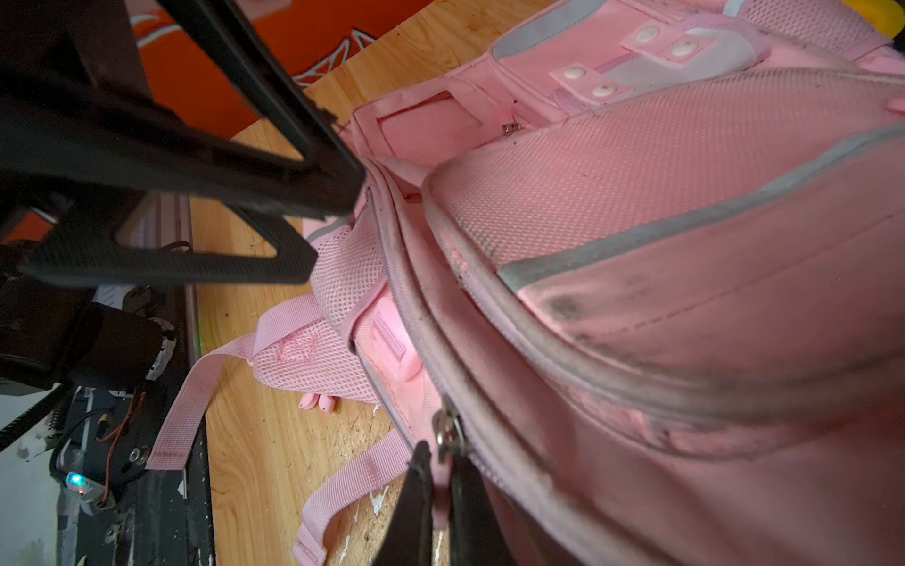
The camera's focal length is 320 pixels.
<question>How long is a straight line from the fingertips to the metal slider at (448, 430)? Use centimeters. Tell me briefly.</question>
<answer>The separation between the fingertips and the metal slider at (448, 430) measures 1.2 cm.</answer>
